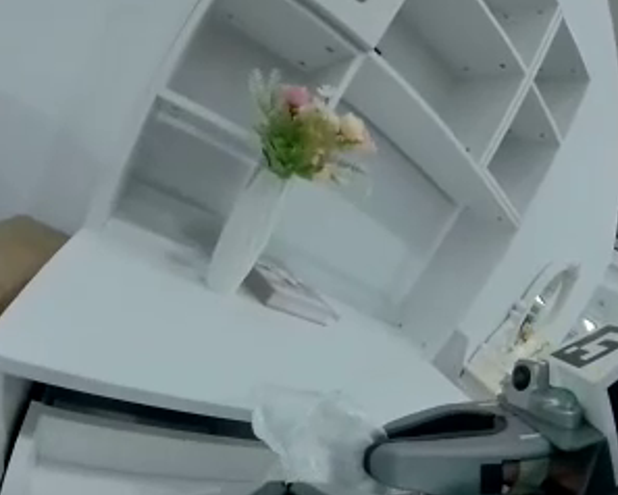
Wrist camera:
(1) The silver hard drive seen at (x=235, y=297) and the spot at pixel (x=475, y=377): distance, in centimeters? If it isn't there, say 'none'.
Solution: none
(2) Find the distance between the spot at pixel (x=539, y=348) and the camera. Measure in centimeters.
Solution: The camera is separated from the spot at pixel (x=539, y=348) by 183.2 cm.
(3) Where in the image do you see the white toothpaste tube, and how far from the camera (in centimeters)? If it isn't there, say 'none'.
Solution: none
